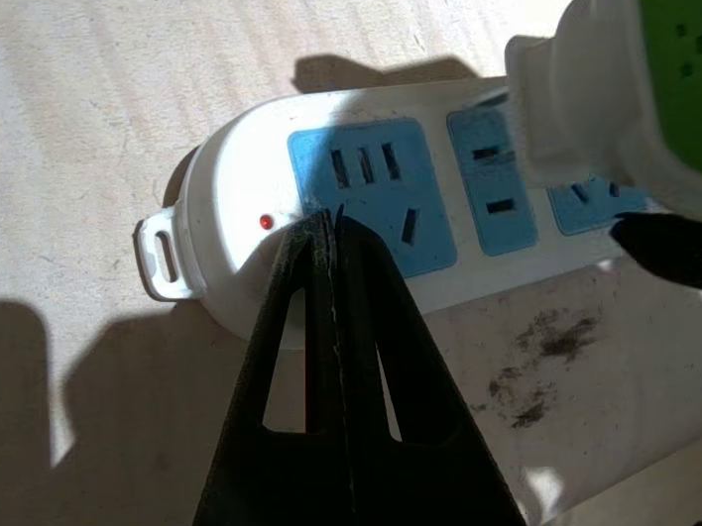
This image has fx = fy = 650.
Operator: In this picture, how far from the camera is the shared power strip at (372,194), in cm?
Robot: 13.6
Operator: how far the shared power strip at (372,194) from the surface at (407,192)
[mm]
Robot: 9
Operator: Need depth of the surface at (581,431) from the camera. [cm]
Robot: 20.0
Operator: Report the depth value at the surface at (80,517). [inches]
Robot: 4.8
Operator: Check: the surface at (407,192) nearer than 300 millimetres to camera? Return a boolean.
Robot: true
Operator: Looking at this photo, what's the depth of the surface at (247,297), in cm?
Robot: 12.6
